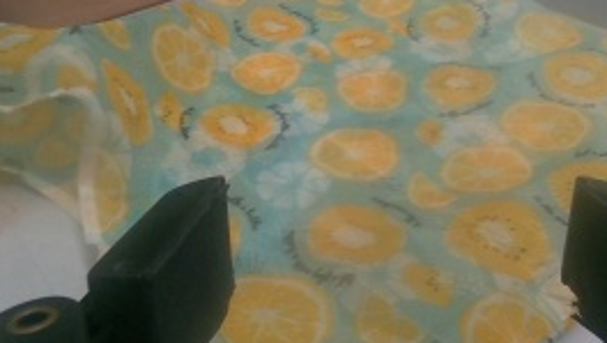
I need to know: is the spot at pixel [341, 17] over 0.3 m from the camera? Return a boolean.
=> true
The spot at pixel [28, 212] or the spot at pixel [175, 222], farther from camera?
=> the spot at pixel [28, 212]
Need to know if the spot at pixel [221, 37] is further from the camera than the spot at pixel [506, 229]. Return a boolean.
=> true
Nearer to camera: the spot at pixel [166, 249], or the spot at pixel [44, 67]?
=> the spot at pixel [166, 249]
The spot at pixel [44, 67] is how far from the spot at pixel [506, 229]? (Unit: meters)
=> 0.238 m
